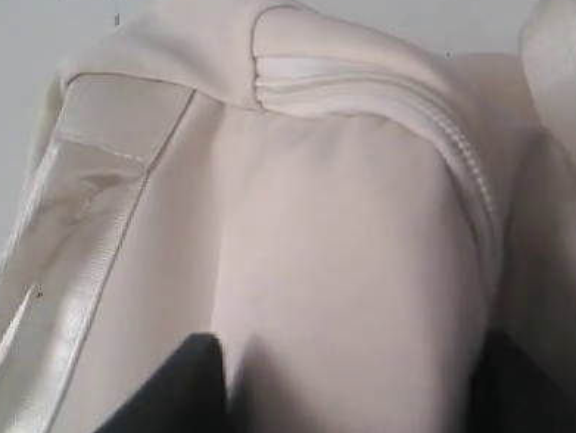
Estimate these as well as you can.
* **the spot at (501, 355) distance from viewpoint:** 4 in.
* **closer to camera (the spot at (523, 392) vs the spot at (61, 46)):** The spot at (523, 392).
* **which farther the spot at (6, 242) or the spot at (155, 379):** The spot at (6, 242).
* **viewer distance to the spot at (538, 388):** 4 in.
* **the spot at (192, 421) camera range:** 4 in.
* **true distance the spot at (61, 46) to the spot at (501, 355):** 11 in.
